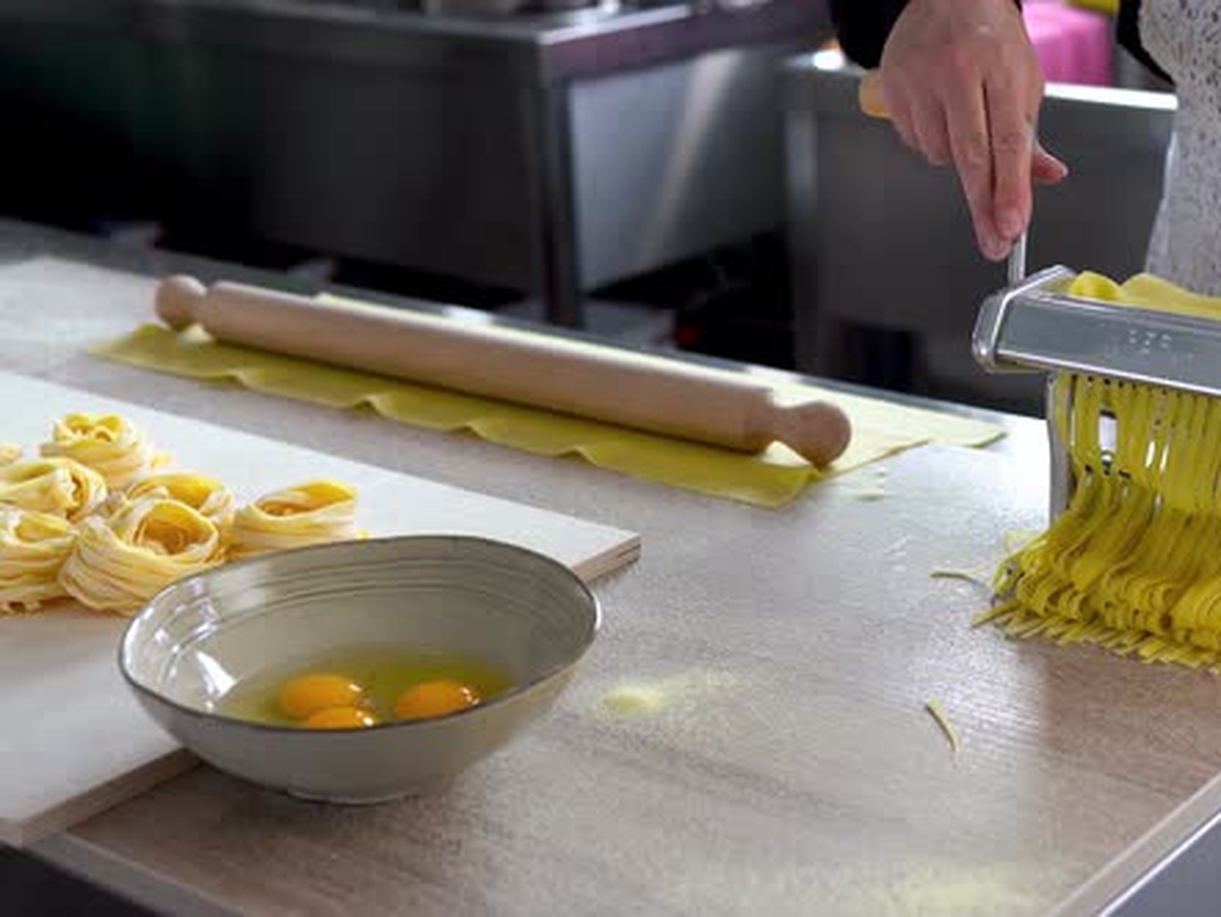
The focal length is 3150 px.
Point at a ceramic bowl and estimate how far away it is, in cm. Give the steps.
Position in the image: (352, 614)
Edges: (125, 680), (595, 625)
Span in pixels = sqrt((595 - 125)**2 + (680 - 625)**2) = 473 px
Actual span ~ 19.3 cm
Distance = focal length * actual span / span in pixels = 3150 * 19.3 / 473 = 128.5 cm
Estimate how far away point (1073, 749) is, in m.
1.26
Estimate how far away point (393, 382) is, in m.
1.74
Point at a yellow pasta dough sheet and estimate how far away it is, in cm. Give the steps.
Position in the image: (551, 426)
Edges: (95, 352), (998, 435)
Span in pixels = sqrt((998 - 95)**2 + (435 - 352)**2) = 907 px
Actual span ~ 47.8 cm
Distance = focal length * actual span / span in pixels = 3150 * 47.8 / 907 = 166.0 cm
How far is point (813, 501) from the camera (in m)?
1.54
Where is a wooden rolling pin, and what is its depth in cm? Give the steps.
Position in the image: (509, 365)
Edges: (156, 299), (846, 437)
Span in pixels = sqrt((846 - 156)**2 + (437 - 299)**2) = 704 px
Actual span ~ 37.5 cm
Distance = focal length * actual span / span in pixels = 3150 * 37.5 / 704 = 167.8 cm
